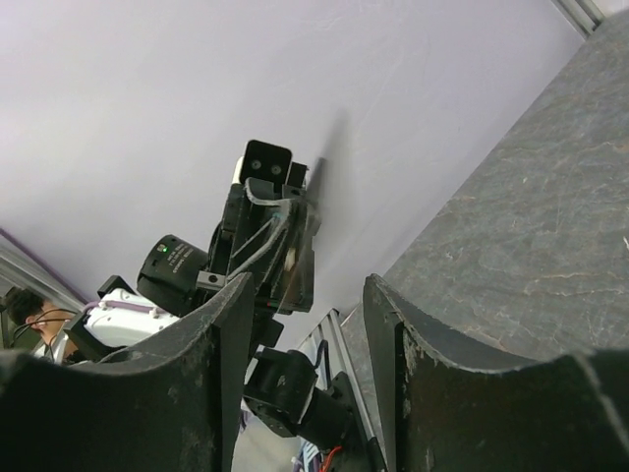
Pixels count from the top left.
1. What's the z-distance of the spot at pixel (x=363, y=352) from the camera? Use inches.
The spot at pixel (x=363, y=352) sits 23.8 inches from the camera.
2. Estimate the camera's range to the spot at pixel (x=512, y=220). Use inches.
The depth of the spot at pixel (x=512, y=220) is 20.0 inches.
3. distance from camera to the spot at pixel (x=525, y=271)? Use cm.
The distance from the camera to the spot at pixel (x=525, y=271) is 43.2 centimetres.
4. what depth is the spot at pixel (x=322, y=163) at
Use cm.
The camera sees the spot at pixel (x=322, y=163) at a depth of 72.6 centimetres.
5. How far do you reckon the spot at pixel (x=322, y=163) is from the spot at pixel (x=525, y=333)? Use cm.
The Euclidean distance from the spot at pixel (x=322, y=163) to the spot at pixel (x=525, y=333) measures 46.1 centimetres.
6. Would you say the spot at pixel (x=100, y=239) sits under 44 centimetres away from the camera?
no
